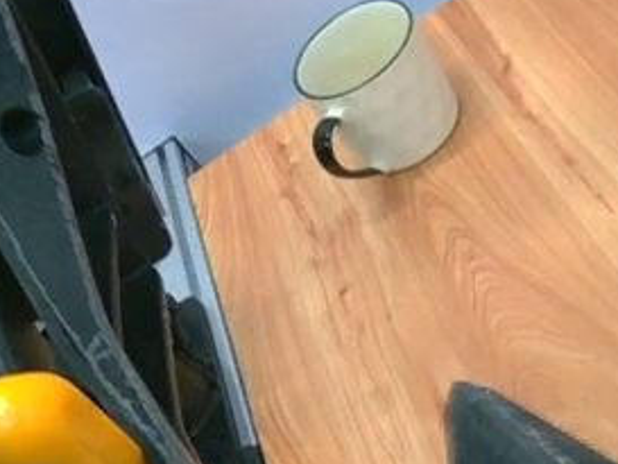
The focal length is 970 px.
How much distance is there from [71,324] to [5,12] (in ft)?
0.19

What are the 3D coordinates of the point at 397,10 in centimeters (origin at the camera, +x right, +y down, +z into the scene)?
(5.6, -14.5, 65.6)

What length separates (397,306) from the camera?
62.1 centimetres

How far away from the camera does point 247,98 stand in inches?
34.07

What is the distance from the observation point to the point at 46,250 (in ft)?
0.56

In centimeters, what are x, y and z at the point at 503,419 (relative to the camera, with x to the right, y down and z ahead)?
(2.4, 2.3, 12.3)

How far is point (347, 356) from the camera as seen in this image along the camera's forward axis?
61.6 centimetres

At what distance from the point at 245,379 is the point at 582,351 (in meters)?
0.22

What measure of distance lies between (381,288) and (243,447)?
135 millimetres

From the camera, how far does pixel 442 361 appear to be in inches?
22.68

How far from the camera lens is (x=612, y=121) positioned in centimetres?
62.5

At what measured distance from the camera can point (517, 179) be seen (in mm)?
636

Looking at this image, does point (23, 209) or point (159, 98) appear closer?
point (23, 209)

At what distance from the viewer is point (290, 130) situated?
0.80 m

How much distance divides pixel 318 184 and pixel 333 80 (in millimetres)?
99

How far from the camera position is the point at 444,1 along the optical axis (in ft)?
2.60

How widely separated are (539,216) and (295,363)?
0.584ft

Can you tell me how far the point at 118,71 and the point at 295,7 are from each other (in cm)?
15.7

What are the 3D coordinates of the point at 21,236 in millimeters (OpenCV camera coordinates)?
(-52, 1, 171)
